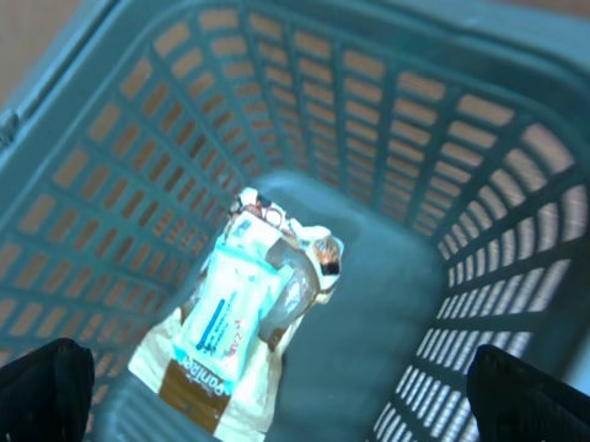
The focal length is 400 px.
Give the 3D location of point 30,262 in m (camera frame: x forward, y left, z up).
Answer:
(0.251, 0.173, -0.027)

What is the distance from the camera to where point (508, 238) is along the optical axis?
0.821 ft

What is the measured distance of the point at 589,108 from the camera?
6.53 inches

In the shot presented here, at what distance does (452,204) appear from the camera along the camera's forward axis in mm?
303

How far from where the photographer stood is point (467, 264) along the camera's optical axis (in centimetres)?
32.1

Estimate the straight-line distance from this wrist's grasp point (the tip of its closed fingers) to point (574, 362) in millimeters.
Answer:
107

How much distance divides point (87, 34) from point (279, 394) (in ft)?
1.085

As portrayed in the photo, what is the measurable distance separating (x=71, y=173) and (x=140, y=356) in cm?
22.4

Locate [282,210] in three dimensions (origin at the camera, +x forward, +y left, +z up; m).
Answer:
(0.409, 0.014, 0.011)

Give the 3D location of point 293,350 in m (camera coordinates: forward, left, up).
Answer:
(0.389, 0.002, -0.126)

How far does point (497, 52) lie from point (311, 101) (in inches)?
5.58

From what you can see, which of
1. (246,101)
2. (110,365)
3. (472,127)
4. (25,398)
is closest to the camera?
(25,398)

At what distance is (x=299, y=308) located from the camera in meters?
0.367

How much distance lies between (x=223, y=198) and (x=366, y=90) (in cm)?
20.7

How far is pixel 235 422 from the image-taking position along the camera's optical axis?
36.2cm

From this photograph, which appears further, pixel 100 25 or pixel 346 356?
pixel 346 356

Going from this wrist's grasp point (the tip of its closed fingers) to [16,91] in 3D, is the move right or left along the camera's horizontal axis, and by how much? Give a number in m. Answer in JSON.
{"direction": "left", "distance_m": 0.149}

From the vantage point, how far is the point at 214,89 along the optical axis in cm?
30.6

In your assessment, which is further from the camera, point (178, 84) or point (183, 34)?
point (178, 84)

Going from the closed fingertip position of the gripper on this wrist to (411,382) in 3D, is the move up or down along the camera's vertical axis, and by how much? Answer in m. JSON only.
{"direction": "down", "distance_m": 0.092}

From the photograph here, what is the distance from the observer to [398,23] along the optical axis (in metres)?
0.191

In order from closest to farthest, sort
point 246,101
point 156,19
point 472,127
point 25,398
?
point 25,398
point 472,127
point 156,19
point 246,101

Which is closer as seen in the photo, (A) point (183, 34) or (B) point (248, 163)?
(A) point (183, 34)

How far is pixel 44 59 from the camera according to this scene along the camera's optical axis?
0.216 m

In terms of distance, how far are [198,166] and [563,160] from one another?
0.872ft

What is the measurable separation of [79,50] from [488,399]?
251 mm

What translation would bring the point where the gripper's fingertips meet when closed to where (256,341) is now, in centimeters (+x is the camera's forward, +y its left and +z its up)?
(25.8, 2.9, -7.4)
